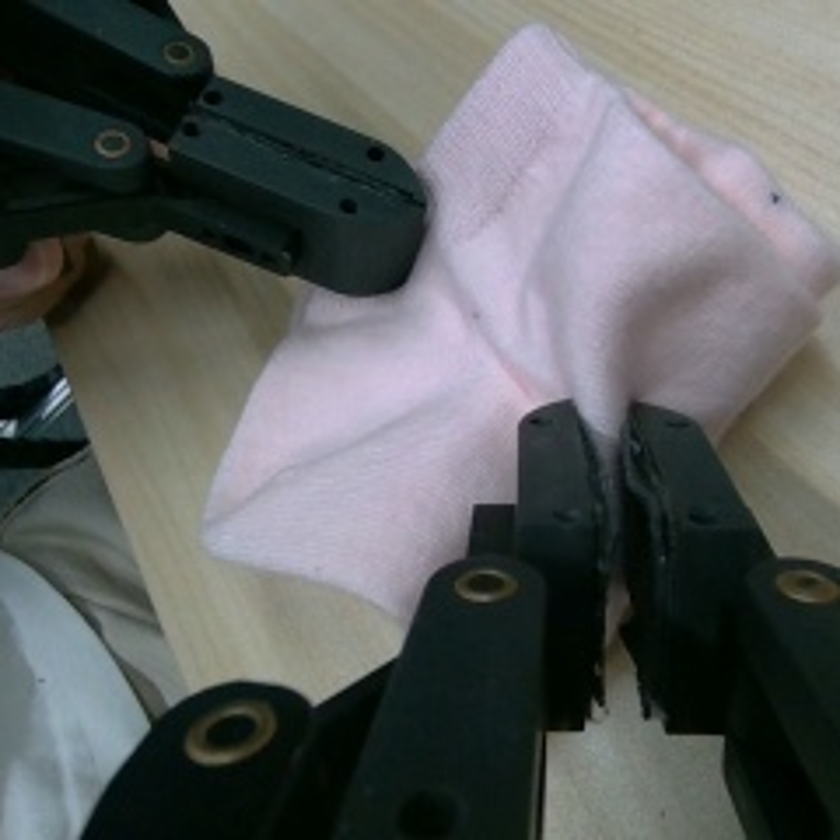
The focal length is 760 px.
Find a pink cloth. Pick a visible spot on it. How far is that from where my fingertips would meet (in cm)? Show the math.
Where the fingertips would meet: at (598, 463), depth: about 11.2 cm
Pink cloth: at (624, 274), depth: about 8.8 cm
Forward = object depth - fingertip depth = 8.8 - 11.2 = -2.4 cm
Right of the fingertips: about 0.1 cm
Down from the fingertips: about -2.3 cm
Total distance = sqrt(forward^2 + right^2 + down^2) = sqrt((-2.4)^2 + 0.1^2 + (-2.3)^2) = 3.3 cm
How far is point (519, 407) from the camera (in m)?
0.099
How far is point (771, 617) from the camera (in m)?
0.063
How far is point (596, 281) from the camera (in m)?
0.089
